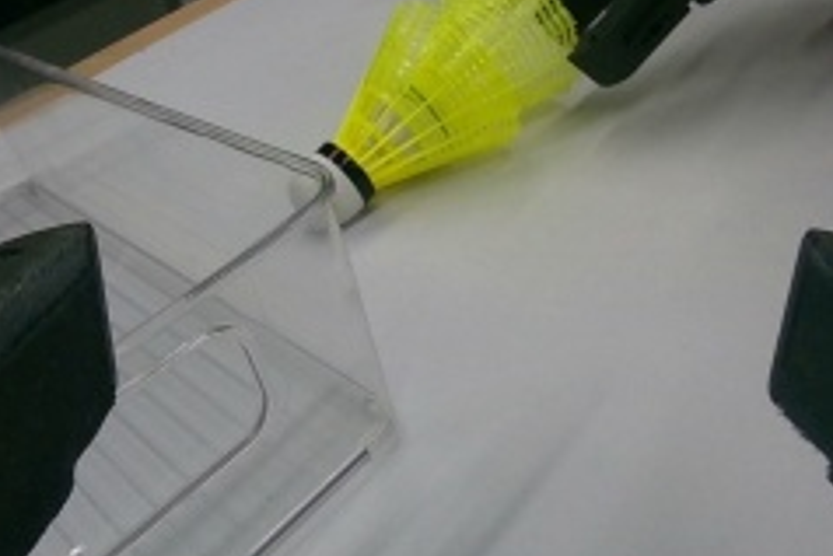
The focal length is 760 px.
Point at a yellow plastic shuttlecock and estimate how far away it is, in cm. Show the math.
Position in the image: (467, 64)
Edges: (340, 129), (568, 20)
Size in the image = sqrt((568 - 340)^2 + (129 - 20)^2) = 253 px
Physical size: about 9.7 cm
Depth = focal length * physical size / size in the image = 760 * 9.7 / 253 = 29.1 cm
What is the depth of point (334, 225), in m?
0.154
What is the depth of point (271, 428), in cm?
16.5
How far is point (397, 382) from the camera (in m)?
0.216
